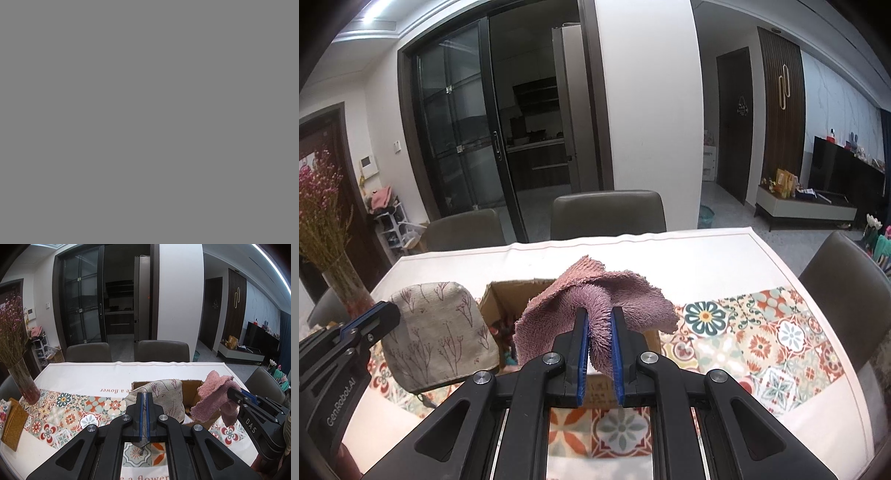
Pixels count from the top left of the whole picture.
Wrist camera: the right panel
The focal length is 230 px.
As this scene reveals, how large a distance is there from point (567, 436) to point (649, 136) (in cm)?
143.3

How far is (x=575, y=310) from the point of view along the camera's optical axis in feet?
0.42

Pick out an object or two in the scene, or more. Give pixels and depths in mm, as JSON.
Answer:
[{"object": "pink towel", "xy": [595, 291], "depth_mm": 123}]

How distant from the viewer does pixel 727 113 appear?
2.48 m

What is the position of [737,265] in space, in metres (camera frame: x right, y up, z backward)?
(0.373, -0.031, -0.532)

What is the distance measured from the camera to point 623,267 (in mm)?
576

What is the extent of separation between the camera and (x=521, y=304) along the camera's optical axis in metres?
0.35

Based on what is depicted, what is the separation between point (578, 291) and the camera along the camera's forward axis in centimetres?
12.8

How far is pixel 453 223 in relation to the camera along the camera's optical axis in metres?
0.74

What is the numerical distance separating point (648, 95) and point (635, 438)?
58.21 inches

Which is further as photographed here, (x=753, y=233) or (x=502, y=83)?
(x=502, y=83)

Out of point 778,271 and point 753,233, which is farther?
point 753,233

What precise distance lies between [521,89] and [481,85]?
80.64 inches

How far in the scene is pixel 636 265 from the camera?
0.58m

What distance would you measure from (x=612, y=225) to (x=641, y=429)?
23.23 inches

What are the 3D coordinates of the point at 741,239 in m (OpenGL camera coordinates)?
(0.459, 0.048, -0.627)

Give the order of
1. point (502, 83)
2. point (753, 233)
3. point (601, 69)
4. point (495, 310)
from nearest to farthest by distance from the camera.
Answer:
point (495, 310) → point (753, 233) → point (601, 69) → point (502, 83)

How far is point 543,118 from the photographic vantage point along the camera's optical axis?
3.15 m
